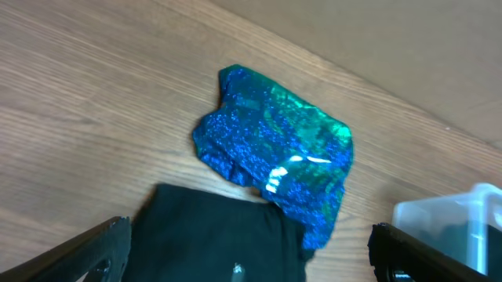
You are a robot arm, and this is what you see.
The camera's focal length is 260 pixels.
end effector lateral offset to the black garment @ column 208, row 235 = Left by 5.1 centimeters.
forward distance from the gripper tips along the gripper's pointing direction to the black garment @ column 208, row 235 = 14.6 centimeters.
